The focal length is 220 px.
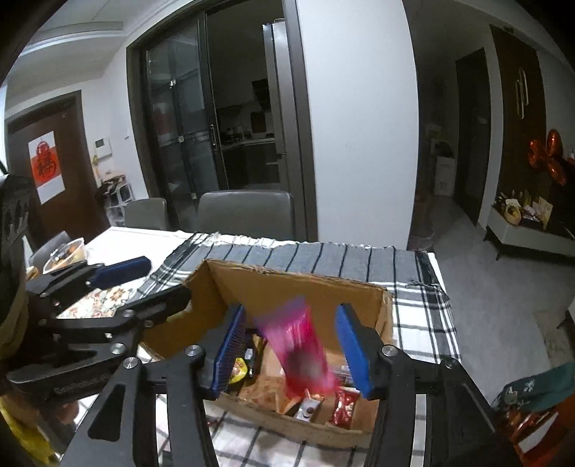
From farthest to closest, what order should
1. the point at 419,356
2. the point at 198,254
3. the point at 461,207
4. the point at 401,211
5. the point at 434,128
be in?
the point at 434,128 → the point at 461,207 → the point at 401,211 → the point at 198,254 → the point at 419,356

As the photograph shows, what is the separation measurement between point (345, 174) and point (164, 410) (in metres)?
1.272

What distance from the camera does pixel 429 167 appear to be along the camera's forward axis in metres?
2.690

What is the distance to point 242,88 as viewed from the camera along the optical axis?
301.2cm

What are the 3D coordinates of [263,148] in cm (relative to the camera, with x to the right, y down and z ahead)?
(-38.1, -133.3, 328.9)

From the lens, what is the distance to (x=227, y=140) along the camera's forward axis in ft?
11.265

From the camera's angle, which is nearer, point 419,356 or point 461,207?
point 419,356

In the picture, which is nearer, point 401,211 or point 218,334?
point 218,334

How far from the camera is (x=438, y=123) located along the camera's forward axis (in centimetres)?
246.4

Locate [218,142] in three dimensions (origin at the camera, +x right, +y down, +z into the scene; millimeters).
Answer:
(-498, -670, 1481)

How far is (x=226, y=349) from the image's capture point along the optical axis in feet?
0.266

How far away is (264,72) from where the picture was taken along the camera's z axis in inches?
109.60

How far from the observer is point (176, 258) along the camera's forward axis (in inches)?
23.16

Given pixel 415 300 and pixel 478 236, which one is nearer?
pixel 415 300

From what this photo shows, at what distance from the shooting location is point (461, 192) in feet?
7.578

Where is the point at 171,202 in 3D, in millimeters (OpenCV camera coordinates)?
(-1103, -307, 1919)

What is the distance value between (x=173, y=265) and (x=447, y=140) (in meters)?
3.566

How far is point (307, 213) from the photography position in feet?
4.673

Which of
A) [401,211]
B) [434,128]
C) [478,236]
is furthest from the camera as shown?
[434,128]

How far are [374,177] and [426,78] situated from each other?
2.789m

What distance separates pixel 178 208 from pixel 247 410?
2091mm

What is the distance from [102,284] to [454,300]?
5.470 feet

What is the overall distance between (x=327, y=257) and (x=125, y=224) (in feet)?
3.263
